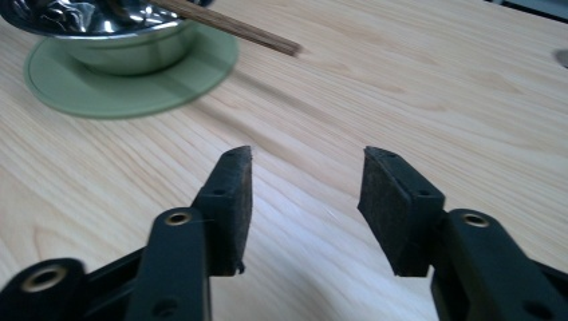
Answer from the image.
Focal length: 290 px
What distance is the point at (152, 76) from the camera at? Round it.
About 21cm
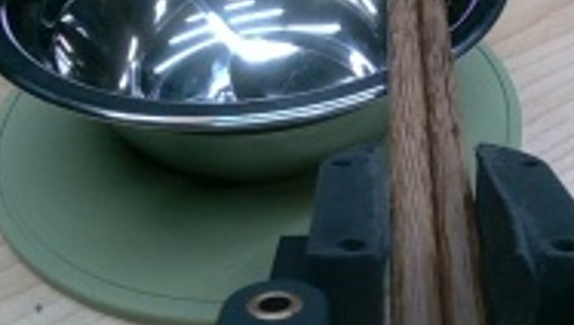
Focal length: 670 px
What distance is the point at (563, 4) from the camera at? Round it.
About 25cm
